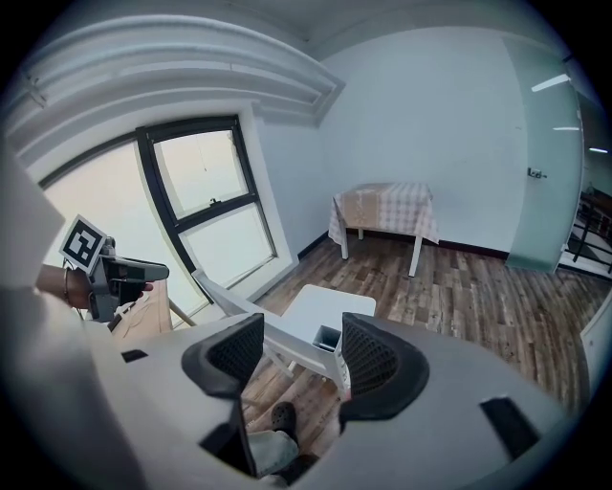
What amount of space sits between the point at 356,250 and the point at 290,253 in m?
0.812

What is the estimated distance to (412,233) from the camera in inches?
39.55

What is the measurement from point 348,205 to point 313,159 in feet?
2.936

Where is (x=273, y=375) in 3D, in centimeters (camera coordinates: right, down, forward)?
(-19.7, 81.7, 70.3)

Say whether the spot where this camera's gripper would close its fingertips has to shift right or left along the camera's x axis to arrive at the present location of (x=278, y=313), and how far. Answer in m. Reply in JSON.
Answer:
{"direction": "left", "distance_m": 0.216}

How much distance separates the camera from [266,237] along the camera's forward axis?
1.718 m

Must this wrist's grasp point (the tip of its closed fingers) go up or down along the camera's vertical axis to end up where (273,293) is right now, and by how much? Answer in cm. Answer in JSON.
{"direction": "down", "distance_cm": 44.1}

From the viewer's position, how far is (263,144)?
1.120 meters

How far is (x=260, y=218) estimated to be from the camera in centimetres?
160.2

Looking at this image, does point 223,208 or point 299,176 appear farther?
point 299,176

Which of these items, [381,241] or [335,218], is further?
[381,241]

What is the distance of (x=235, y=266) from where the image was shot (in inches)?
58.74

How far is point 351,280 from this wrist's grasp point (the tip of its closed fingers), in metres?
1.322

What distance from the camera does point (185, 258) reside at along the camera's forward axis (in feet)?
3.344

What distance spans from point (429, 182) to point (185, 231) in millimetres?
2386

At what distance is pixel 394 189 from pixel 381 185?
0.287 m

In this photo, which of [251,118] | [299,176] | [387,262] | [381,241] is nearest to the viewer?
[251,118]

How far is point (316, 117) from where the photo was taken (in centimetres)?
156.0

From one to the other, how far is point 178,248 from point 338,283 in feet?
4.727

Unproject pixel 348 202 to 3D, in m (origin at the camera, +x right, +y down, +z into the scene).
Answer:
(0.384, -0.365, 1.219)

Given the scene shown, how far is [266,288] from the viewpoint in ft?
4.634

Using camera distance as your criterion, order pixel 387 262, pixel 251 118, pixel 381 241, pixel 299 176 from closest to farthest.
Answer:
pixel 251 118
pixel 387 262
pixel 299 176
pixel 381 241

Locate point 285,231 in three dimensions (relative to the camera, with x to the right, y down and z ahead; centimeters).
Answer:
(-20.4, -13.3, 149.5)

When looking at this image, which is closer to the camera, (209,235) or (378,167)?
(209,235)

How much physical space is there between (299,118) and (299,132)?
0.198 meters

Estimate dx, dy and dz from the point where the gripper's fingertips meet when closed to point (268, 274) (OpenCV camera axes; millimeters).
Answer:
(-395, 280, 1436)

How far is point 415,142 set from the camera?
106.9 cm
